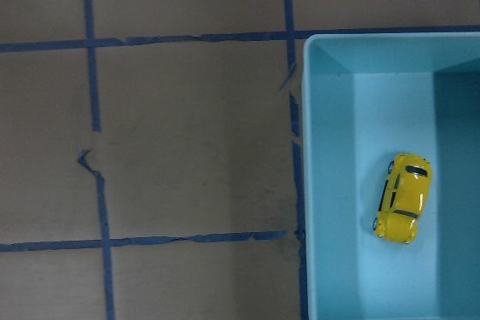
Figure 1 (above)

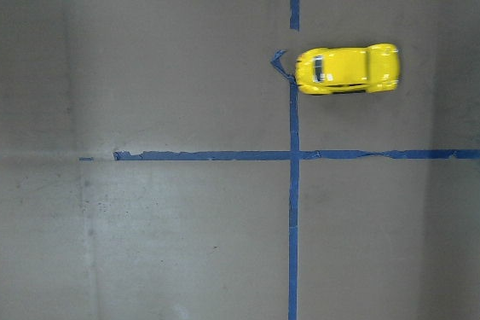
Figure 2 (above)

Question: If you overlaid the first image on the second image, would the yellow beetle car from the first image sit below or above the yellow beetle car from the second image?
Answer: below

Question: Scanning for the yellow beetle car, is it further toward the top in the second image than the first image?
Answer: yes

